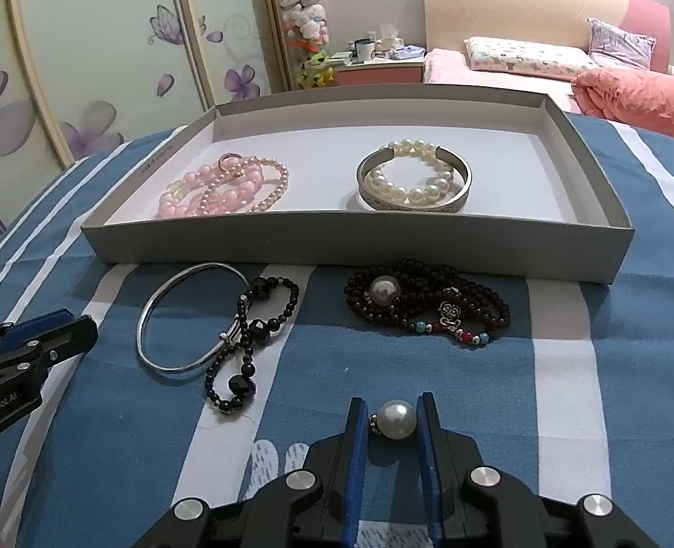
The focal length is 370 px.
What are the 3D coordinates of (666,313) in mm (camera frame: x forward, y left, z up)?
(123, -155, -14)

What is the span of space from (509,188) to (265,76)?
207.8 centimetres

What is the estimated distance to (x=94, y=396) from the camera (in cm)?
15.2

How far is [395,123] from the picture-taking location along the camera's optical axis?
0.986ft

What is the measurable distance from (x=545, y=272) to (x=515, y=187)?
0.084 metres

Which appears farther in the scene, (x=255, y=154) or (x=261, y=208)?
(x=255, y=154)

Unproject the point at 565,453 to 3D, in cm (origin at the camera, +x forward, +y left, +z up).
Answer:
(9.7, -7.6, -6.0)

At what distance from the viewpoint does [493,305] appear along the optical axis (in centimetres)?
14.4

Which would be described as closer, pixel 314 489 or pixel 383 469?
pixel 314 489

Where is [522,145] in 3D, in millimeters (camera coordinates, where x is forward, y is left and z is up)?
(249, -139, 104)

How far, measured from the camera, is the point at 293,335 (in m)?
0.156

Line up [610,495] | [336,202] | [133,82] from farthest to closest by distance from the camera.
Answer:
[133,82], [336,202], [610,495]

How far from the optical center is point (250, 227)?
173mm

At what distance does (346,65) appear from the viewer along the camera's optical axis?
67.36 inches

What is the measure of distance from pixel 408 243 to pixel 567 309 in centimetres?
7.6

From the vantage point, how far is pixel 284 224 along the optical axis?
166 mm

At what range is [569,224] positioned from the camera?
0.127 m

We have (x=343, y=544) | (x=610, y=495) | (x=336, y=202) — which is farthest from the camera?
(x=336, y=202)

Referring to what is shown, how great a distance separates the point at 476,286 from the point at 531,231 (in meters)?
0.034

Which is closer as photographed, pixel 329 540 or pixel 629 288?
pixel 329 540

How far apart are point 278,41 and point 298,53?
0.548 feet

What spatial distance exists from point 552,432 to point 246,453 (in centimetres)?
11.0

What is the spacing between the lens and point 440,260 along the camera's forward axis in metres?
0.158
